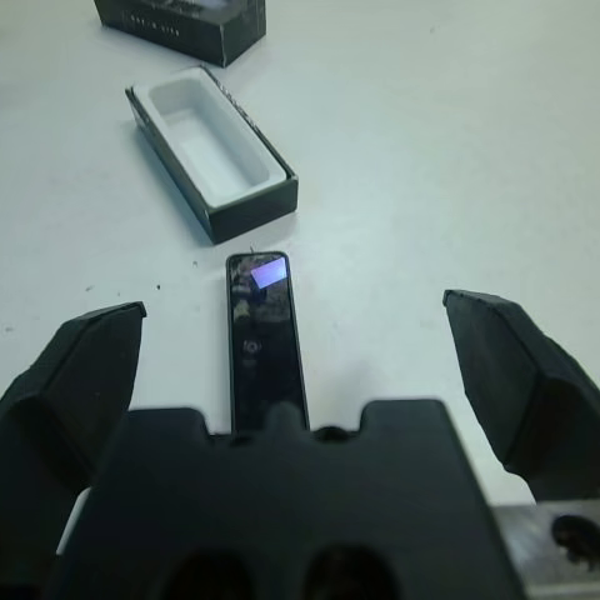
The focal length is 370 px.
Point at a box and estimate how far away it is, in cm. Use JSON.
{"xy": [214, 31], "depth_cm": 23.1}
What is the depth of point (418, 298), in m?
0.173
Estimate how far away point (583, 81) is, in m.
0.252
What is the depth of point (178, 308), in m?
0.169
